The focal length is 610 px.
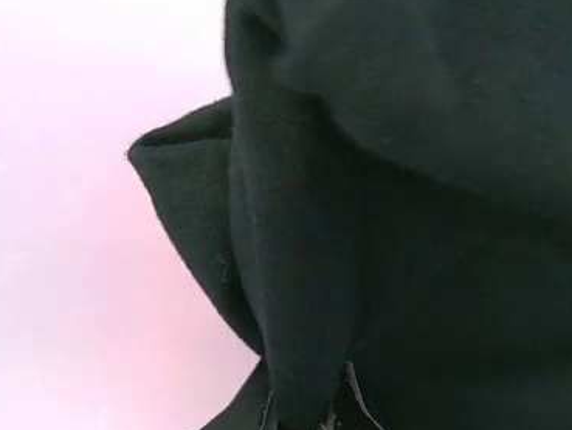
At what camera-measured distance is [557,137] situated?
0.462 feet

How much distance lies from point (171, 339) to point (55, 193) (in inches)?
3.48

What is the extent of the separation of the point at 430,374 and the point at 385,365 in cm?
1.3

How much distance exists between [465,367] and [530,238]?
1.53 inches

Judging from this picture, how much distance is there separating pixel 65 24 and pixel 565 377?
20.5 cm

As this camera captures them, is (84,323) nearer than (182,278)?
Yes

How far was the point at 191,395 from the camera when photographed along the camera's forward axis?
0.30 m

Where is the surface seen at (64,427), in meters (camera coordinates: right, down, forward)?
(-0.090, 0.087, 0.247)

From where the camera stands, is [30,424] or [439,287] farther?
[30,424]

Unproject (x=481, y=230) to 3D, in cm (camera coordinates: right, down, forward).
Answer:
(5.2, 0.4, 15.7)

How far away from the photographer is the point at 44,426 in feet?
0.79

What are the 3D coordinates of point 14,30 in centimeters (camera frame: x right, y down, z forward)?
(-9.1, -6.2, 21.8)

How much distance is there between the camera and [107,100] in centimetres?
24.7

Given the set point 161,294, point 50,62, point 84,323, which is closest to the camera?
point 50,62

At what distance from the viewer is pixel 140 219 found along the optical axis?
264mm

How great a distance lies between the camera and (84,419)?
254 mm

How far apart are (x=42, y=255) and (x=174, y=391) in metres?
0.10

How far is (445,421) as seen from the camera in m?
0.15

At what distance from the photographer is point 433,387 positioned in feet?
0.51

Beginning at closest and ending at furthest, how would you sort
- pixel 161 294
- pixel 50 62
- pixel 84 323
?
pixel 50 62 → pixel 84 323 → pixel 161 294

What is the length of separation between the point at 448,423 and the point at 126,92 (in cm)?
17.8

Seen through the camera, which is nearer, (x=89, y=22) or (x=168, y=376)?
(x=89, y=22)

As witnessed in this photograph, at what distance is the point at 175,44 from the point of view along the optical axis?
10.52 inches
